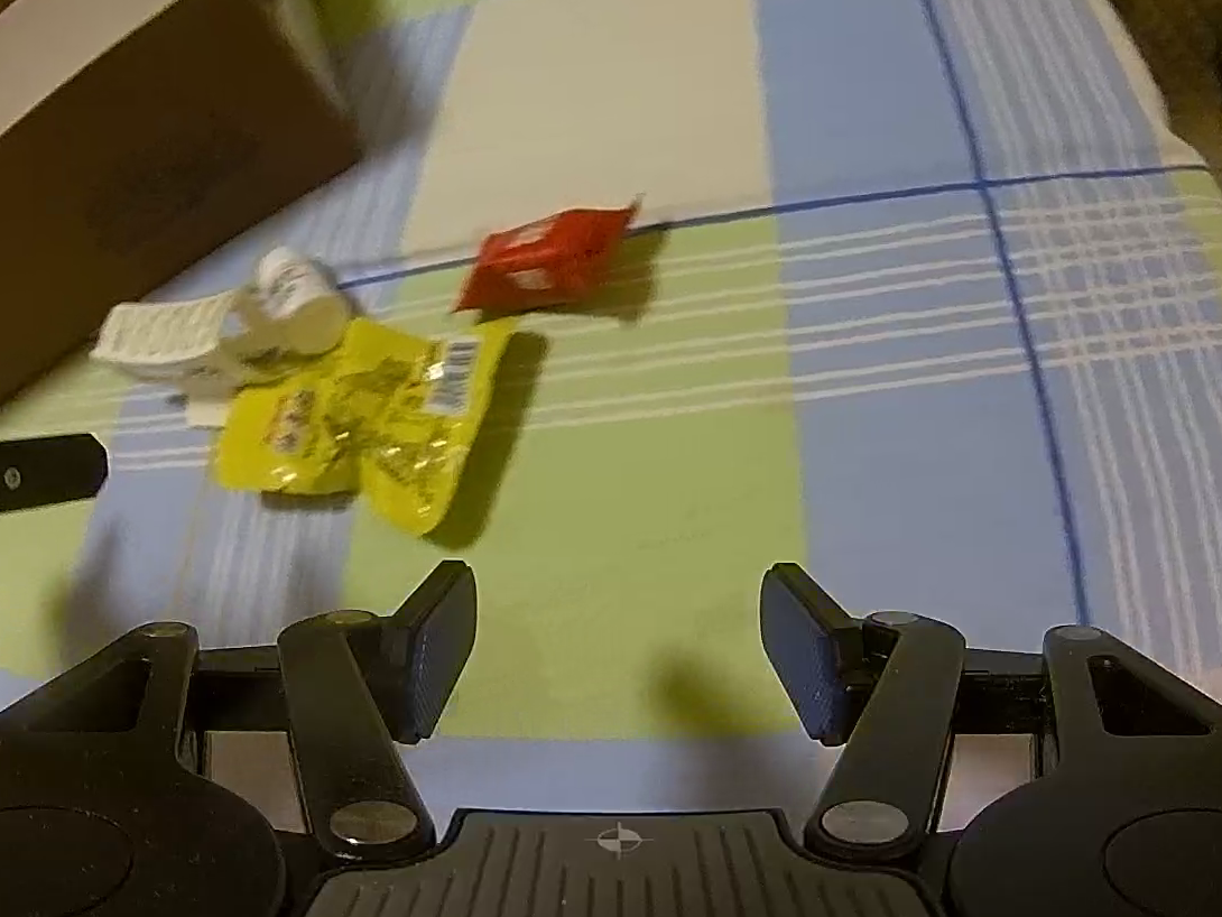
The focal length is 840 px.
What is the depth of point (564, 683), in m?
0.227
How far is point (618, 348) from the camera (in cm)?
27.8
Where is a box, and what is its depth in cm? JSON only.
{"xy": [137, 102], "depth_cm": 28.6}
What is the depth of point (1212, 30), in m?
0.551
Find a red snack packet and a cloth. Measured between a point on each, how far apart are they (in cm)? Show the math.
Red snack packet: at (542, 265), depth ~ 27.1 cm
Cloth: at (934, 330), depth ~ 24.8 cm
Offset across the image ~ 12.5 cm
Depth offset = 27.1 - 24.8 = 2.3 cm
Straight-line distance = sqrt(offset across the image**2 + depth offset**2) = sqrt(12.5**2 + 2.3**2) = 12.7 cm
